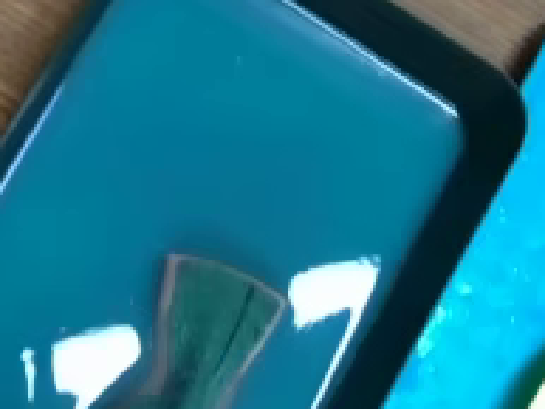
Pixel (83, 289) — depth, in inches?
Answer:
15.0
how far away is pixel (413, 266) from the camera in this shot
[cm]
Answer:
42.5
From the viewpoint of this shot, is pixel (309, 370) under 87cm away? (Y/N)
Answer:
Y
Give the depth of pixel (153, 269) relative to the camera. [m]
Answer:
0.392
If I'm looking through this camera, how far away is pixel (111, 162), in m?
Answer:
0.391
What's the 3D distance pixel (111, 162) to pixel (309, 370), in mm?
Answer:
125
